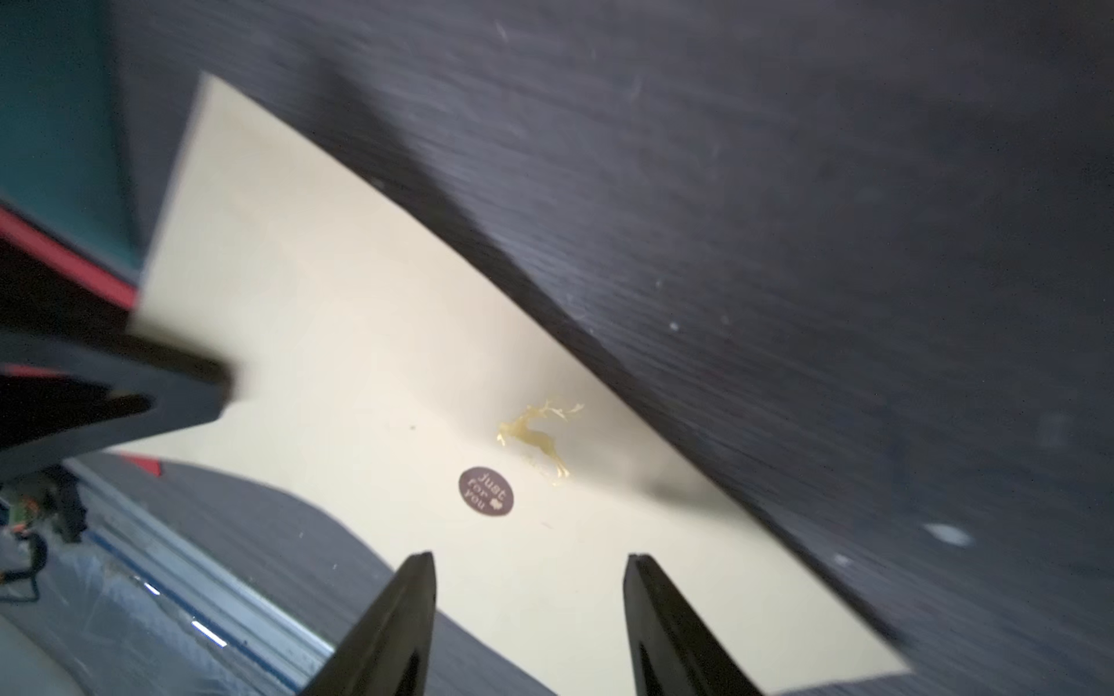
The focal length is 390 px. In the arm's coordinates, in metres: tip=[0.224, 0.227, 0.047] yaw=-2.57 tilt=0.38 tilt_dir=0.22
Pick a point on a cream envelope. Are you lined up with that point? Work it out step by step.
Cream envelope: pixel (384, 356)
Where the gripper would land: (578, 490)
Offset right in the picture ≈ -0.062 m
Offset up in the picture ≈ 0.036 m
Picture right, in the arm's axes = (cos(yaw), sin(yaw)) = (cos(-2.57), sin(-2.57)) = (-0.841, -0.541)
Picture up, in the arm's axes = (-sin(yaw), cos(yaw)) = (0.541, -0.841)
Move = offset right · picture right + offset up · picture up = -0.062 · (-0.841, -0.541) + 0.036 · (0.541, -0.841) = (0.072, 0.003) m
Target = tip + move = (0.224, 0.227) + (0.072, 0.003) = (0.296, 0.230) m
Distance to move = √(0.072² + 0.003²) = 0.072 m
Lined up (within 0.02 m)? 0.072 ≥ 0.02, so no
